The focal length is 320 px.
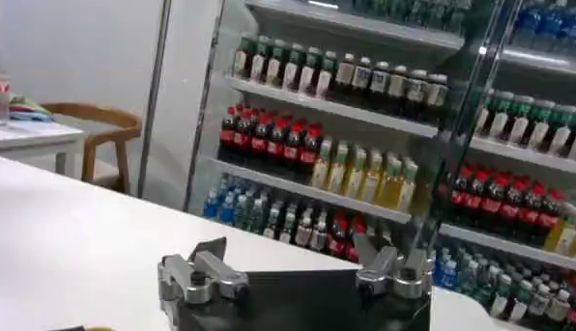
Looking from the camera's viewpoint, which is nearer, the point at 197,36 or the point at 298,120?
the point at 298,120

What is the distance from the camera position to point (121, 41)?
2.02 m

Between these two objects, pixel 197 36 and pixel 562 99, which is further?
pixel 197 36

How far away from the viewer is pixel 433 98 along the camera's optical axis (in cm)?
124.5

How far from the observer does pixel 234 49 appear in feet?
4.59

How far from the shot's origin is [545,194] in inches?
50.37

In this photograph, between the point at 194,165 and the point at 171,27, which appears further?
the point at 171,27

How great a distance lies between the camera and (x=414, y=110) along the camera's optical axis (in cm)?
128.7

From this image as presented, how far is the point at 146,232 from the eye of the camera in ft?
1.82

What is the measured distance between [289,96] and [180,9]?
1102 mm

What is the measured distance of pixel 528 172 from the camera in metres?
1.50

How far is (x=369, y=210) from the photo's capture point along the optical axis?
1309 mm

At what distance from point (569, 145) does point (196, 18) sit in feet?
6.32

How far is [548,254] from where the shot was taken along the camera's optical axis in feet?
4.06

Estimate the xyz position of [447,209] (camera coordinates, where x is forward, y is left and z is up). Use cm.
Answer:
(129.0, -64.7, -18.0)

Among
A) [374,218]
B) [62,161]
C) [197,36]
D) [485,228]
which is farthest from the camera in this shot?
[197,36]

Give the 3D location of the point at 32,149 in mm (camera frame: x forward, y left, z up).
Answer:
(954, 775, 50)

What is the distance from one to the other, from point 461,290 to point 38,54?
9.392 feet

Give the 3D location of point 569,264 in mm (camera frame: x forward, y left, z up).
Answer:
(1235, -1100, -388)

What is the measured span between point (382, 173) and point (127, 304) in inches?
44.47

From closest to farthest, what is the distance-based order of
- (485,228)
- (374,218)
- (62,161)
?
1. (62,161)
2. (485,228)
3. (374,218)

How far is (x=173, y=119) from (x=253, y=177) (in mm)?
957

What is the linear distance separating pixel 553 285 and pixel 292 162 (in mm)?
1224
